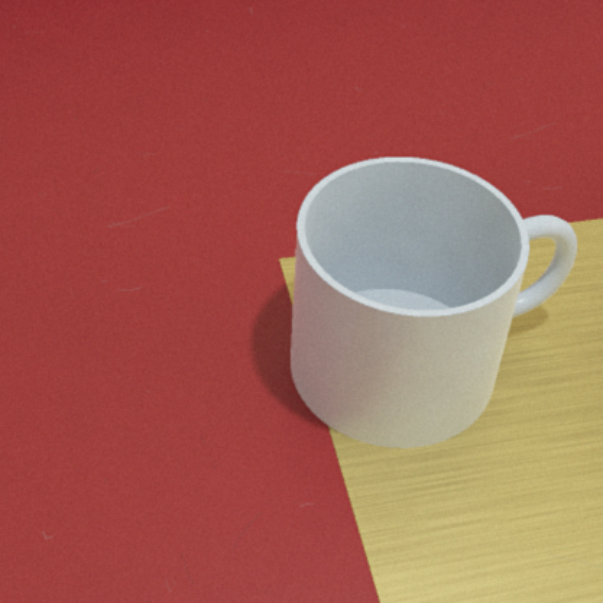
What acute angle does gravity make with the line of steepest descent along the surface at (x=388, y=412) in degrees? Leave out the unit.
0
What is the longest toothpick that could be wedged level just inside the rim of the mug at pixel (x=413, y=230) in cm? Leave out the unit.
9.1
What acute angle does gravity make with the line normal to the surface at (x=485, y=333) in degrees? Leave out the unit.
89
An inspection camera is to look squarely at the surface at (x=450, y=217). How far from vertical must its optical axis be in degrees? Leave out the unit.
90
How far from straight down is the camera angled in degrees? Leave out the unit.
43
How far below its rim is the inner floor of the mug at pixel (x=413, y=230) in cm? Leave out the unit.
8.2
